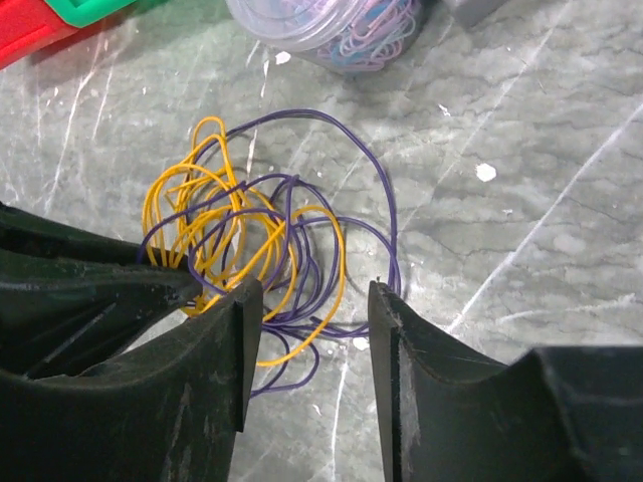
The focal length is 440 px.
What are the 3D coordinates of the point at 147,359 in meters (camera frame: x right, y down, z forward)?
(-0.032, 0.022, 0.081)

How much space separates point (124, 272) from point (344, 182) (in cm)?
10.1

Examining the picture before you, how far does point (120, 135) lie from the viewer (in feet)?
0.93

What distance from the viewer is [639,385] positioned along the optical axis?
32 millimetres

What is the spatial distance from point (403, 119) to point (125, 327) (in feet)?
0.49

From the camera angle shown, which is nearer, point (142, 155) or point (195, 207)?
point (195, 207)

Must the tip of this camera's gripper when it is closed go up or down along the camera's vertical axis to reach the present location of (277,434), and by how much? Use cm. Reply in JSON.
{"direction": "down", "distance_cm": 8.8}

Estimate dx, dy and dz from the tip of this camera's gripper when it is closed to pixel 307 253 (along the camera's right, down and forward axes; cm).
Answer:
(-0.4, -1.2, 6.4)

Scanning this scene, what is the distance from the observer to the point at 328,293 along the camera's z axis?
0.21 m

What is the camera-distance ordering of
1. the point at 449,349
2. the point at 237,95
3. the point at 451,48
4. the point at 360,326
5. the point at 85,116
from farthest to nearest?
the point at 85,116 > the point at 237,95 > the point at 360,326 > the point at 451,48 > the point at 449,349

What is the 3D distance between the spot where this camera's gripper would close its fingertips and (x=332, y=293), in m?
0.06

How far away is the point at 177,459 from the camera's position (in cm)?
6.5

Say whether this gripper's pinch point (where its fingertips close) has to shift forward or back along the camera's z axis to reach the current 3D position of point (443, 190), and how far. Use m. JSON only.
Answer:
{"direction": "forward", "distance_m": 0.027}

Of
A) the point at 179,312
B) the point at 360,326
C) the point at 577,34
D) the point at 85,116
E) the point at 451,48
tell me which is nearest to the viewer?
the point at 577,34

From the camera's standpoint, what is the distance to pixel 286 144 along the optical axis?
215 mm

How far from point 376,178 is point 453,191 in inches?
1.37

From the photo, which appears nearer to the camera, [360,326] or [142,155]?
[360,326]

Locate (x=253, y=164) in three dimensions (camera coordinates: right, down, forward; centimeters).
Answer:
(-3.5, -4.0, 22.7)

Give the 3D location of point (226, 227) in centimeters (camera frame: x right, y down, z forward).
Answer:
(-5.1, -0.7, 23.4)

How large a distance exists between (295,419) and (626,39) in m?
0.22

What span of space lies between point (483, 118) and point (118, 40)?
23.5cm

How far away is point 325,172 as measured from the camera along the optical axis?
0.20 metres

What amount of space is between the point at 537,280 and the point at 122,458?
15.0 cm

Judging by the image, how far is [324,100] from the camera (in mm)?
201

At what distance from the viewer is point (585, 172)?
0.15m

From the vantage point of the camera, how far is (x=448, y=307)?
7.09 inches

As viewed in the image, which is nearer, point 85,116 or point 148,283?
point 148,283
